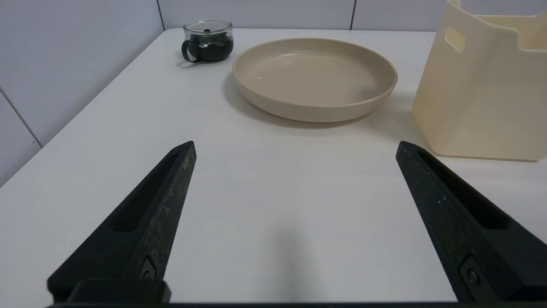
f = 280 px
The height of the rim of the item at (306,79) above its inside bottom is 0.03 m.
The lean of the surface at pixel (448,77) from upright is 3°.
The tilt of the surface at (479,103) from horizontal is 88°.
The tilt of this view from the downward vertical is 49°.
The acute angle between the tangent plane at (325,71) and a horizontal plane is 3°.
